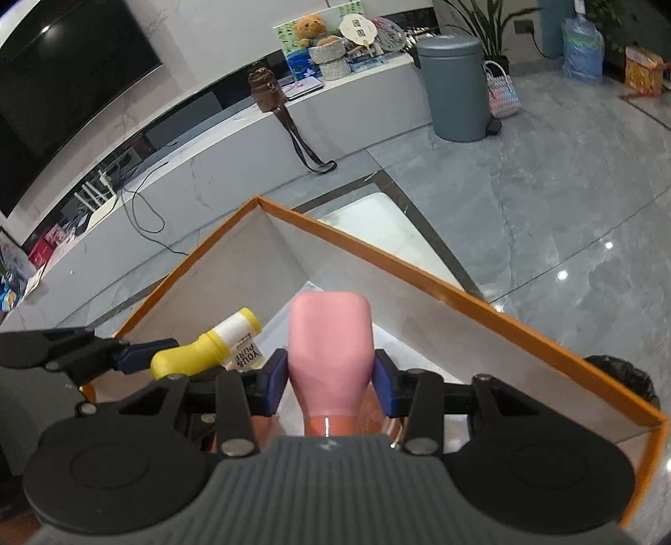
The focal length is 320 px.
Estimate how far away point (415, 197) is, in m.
0.954
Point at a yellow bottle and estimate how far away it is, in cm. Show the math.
Location: (215, 347)
Edges: (199, 336), (215, 366)
Span in pixels = sqrt((215 - 199)**2 + (366 - 336)**2) = 34 px
Physical span ~ 2.2 cm
Distance = focal length * physical span / span in pixels = 320 * 2.2 / 34 = 20.7 cm
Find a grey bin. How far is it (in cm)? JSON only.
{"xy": [451, 61], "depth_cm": 79.5}
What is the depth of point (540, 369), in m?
0.122
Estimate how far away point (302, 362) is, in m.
0.125
